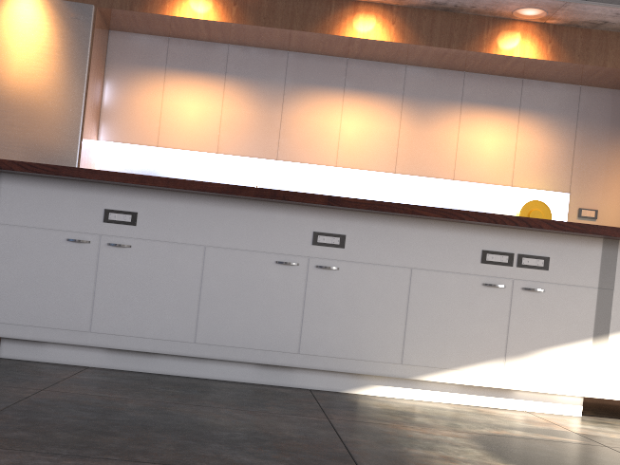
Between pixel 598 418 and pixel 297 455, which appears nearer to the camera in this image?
pixel 297 455

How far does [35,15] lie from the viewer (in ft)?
20.4

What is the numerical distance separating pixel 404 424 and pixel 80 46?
13.7 ft

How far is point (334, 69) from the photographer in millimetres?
6967

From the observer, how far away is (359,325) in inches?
164

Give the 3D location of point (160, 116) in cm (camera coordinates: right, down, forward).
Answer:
(-121, -94, 684)

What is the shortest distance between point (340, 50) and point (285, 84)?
52 centimetres

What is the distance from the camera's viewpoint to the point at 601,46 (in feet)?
21.6

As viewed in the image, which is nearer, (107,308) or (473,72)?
(107,308)

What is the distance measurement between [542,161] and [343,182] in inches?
64.7

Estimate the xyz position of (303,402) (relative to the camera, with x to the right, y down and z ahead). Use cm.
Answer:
(-3, 74, 362)

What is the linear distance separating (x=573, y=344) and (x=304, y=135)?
10.8ft

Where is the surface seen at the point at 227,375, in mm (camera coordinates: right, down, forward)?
(-414, 716, 4169)

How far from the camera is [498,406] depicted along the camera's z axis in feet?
14.0

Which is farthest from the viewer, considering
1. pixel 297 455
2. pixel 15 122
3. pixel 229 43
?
pixel 229 43

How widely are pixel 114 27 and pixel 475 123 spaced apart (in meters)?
3.02

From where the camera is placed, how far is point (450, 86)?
703 centimetres

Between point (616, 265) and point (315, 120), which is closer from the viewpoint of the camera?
point (616, 265)

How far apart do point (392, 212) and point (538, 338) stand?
99 centimetres

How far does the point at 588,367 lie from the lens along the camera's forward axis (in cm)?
425

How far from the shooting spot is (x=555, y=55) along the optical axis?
6549 millimetres

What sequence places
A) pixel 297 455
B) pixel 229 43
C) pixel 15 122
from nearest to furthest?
pixel 297 455, pixel 15 122, pixel 229 43

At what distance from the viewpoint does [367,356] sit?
417 cm
